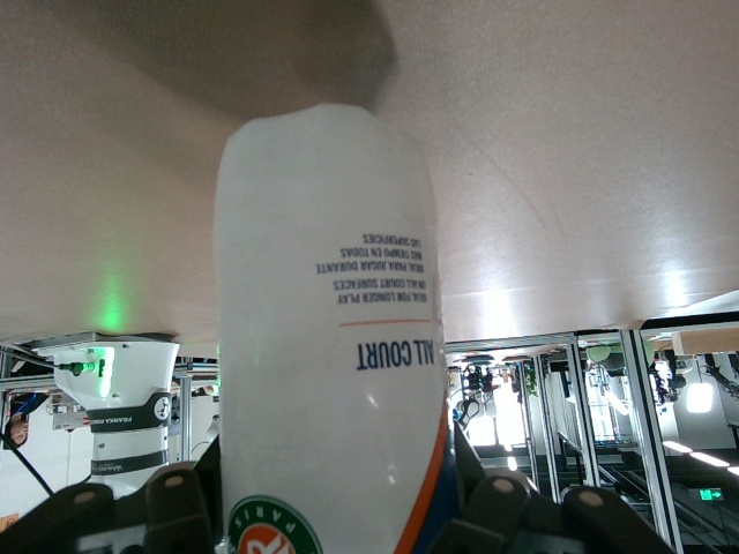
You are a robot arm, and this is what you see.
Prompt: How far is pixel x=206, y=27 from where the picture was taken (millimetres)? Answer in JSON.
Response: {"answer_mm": 125}

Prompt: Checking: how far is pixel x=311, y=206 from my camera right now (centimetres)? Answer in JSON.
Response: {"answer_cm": 11.0}

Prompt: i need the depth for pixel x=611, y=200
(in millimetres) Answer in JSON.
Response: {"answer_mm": 280}

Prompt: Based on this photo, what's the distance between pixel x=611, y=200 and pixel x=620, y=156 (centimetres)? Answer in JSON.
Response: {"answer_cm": 6.5}

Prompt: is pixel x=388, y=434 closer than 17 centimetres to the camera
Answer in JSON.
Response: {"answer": true}

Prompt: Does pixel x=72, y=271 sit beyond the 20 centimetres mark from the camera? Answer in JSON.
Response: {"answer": true}

